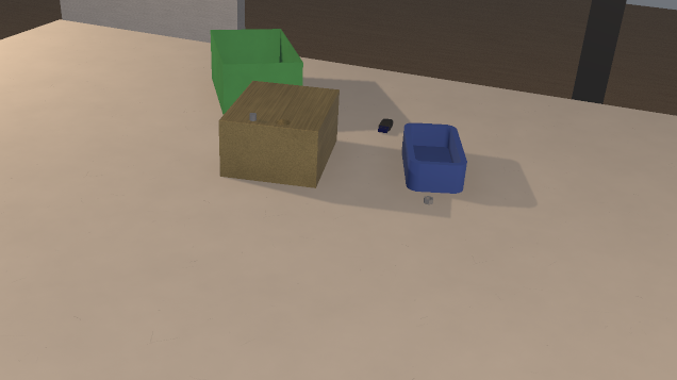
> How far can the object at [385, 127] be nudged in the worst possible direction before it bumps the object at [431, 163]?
45 mm.
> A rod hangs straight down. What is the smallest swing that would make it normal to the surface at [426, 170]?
90 deg.
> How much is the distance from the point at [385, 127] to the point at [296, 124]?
192 mm.
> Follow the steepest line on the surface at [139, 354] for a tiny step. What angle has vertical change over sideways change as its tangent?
0 deg.
